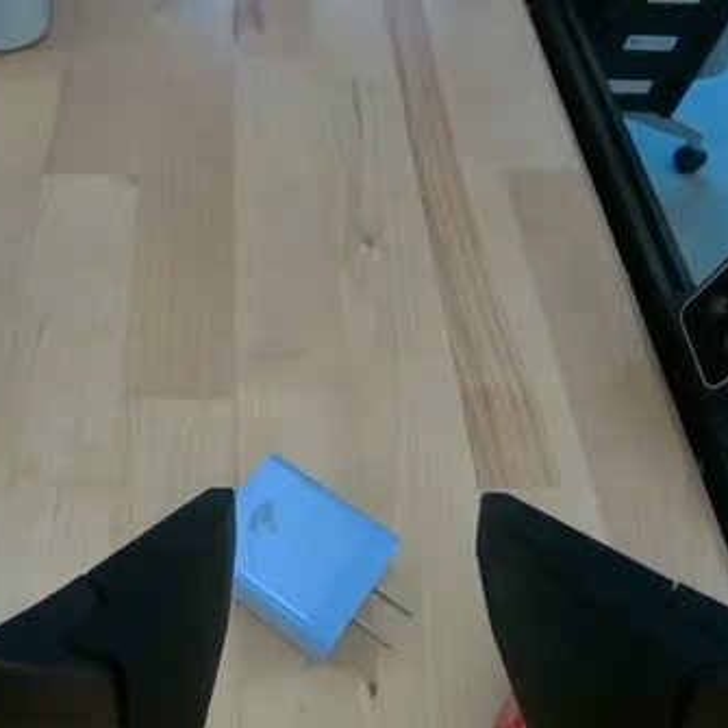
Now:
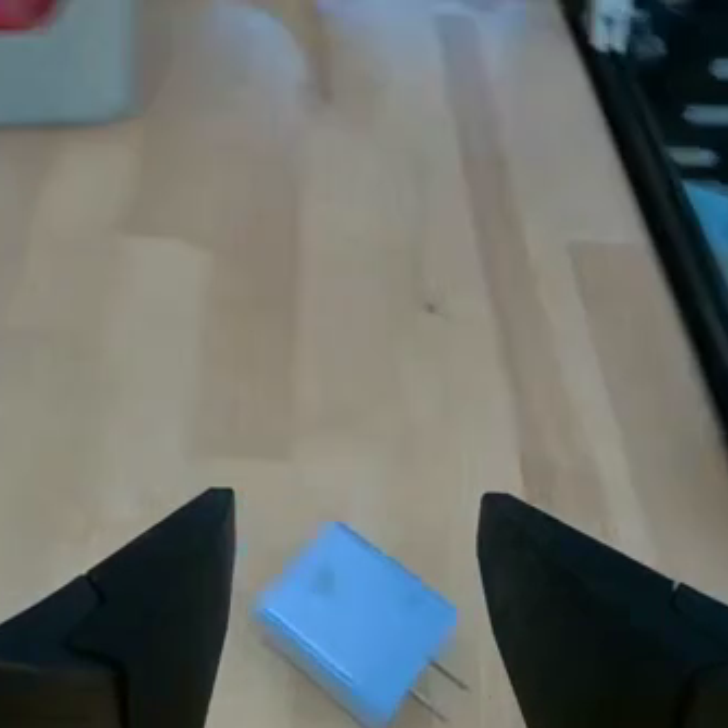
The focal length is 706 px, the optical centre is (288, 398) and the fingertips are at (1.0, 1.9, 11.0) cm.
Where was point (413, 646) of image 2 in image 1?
[356, 576]
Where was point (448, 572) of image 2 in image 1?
[391, 503]
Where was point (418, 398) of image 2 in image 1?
[356, 332]
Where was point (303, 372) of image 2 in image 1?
[236, 309]
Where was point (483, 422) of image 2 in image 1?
[422, 354]
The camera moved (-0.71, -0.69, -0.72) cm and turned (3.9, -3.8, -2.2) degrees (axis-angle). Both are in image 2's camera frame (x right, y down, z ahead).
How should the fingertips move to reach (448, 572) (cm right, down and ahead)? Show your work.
Same point in image 1: (391, 503)
Lens distortion: small, but there's too little parallax to triangulate reliably
Estimated depth: about 27.1 cm
Right of the camera = (x - centre x) * depth / focal length = (448 - 288) * 27.1 / 706 = 6.1 cm
Down from the camera = (y - centre y) * depth / focal length = (572 - 398) * 27.1 / 706 = 6.7 cm
From the fingertips = (right, down, depth) - fingertips = (6.1, 6.7, 27.1) - (1.0, 1.9, 11.0) = (5.1, 4.8, 16.1) cm
Between the fingers? no
